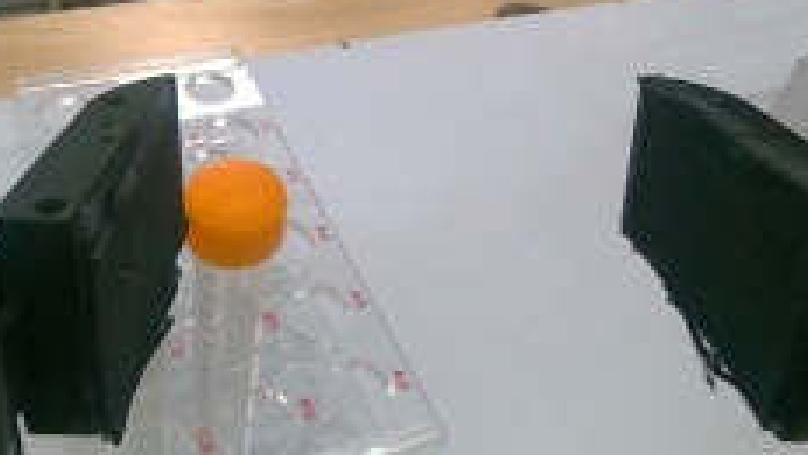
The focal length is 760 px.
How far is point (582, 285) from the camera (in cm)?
30.3
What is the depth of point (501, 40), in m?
0.438
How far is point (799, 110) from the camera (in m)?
0.321
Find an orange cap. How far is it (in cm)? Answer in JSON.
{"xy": [232, 194], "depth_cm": 15.1}
